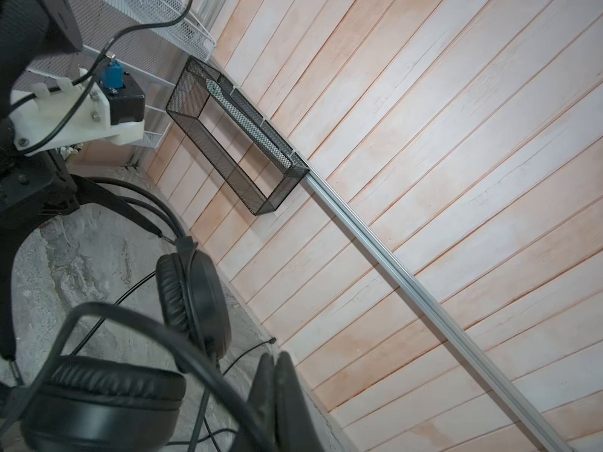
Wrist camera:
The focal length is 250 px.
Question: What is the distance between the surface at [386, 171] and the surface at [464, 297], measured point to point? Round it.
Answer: 30 centimetres

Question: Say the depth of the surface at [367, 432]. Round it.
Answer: 68 centimetres

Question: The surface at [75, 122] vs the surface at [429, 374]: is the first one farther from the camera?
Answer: No

